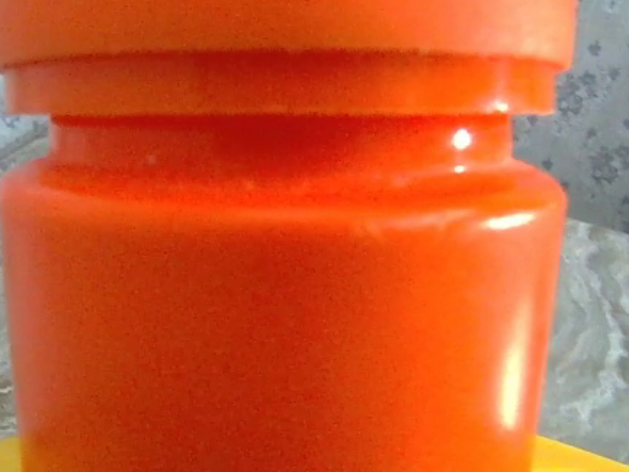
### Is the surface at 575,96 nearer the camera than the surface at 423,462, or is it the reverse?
The surface at 423,462.

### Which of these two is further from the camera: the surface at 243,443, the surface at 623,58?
The surface at 623,58.

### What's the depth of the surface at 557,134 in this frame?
About 0.628 m.

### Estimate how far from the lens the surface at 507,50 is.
About 0.047 m.

